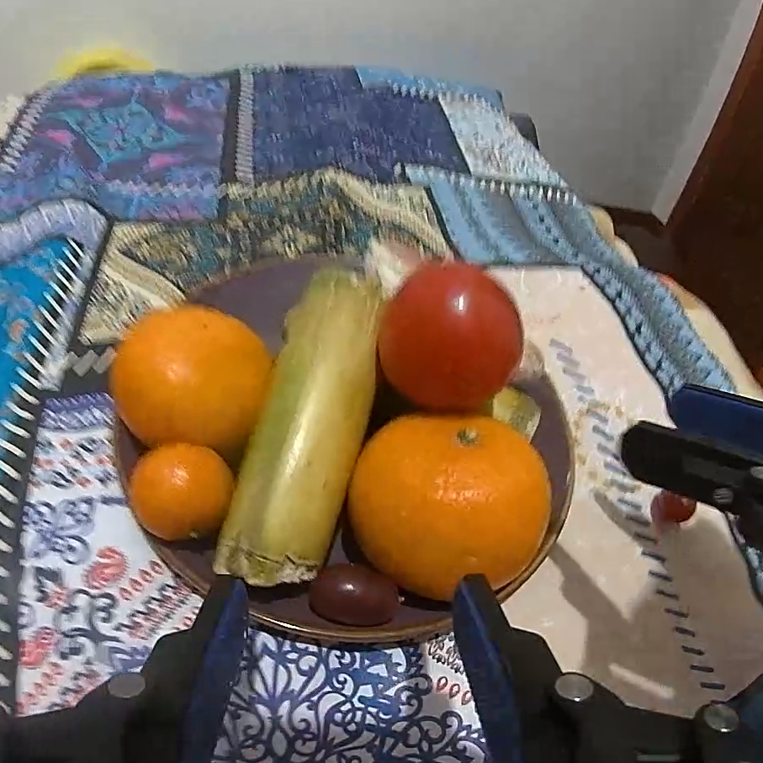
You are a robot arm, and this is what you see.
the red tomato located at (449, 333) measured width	4.5 cm
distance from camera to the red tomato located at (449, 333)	14.6 cm
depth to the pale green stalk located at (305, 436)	15.7 cm
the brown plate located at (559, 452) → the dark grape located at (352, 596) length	11.5 cm
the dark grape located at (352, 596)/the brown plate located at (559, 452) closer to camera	The dark grape
